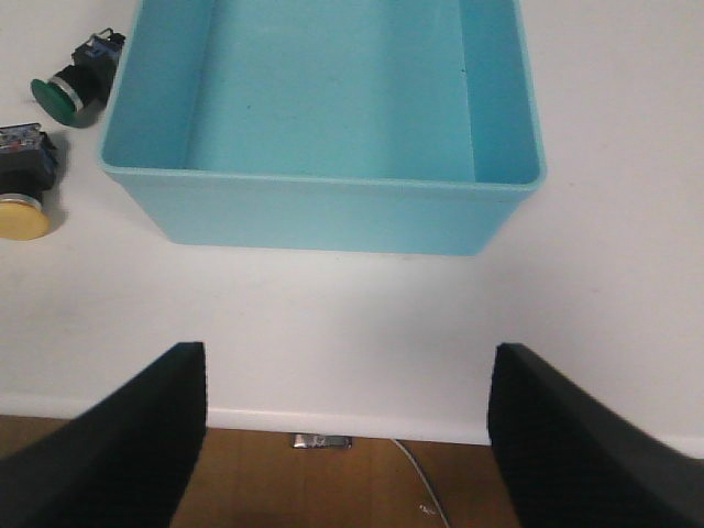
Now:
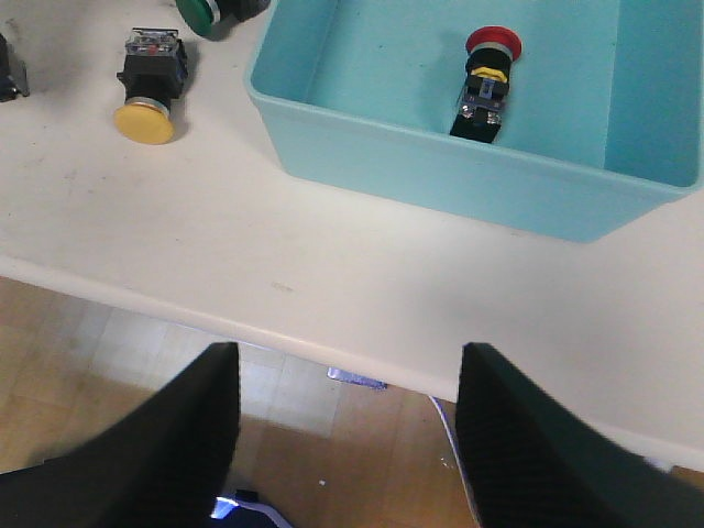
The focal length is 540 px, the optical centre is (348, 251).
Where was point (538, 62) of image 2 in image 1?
[399, 97]
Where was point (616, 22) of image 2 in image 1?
[463, 51]
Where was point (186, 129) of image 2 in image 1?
[63, 218]
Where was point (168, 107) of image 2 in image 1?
[40, 199]
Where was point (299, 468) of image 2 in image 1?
out of view
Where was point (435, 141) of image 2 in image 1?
[295, 182]
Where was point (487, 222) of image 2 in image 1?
[379, 252]
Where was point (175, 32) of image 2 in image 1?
[37, 125]
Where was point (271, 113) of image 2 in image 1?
[134, 185]
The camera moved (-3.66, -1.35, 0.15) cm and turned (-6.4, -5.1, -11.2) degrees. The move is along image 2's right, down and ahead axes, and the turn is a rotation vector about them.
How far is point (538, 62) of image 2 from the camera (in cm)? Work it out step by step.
Same point in image 1: (399, 97)
Lens distortion: small
Corrected for the turn = (399, 97) rotated by (6.4, 5.1, 11.2) degrees = (488, 45)
Parallax in x = 488 − 538 = -50 px
Pixels from centre = 488 − 348 = 140 px
Depth = (focal length × move right − pixels from centre × move ahead) ÷ parallax = (540 × (-3.66) − 140 × 0.15) ÷ (-50) = (-1976.4 − 21) ÷ (-50) = -1997.4 ÷ (-50) = 39.9 cm
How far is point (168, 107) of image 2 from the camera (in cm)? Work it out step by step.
Same point in image 1: (40, 199)
Lens distortion: small
Corrected for the turn = (40, 199) rotated by (6.4, 5.1, 11.2) degrees = (116, 88)
Parallax in x = 116 − 168 = -52 px
Pixels from centre = 116 − 348 = -232 px
Depth = (focal length × move right − pixels from centre × move ahead) ÷ parallax = (540 × (-3.66) − (-232) × 0.15) ÷ (-52) = (-1976.4 − (-34.8)) ÷ (-52) = -1941.6 ÷ (-52) = 37.3 cm
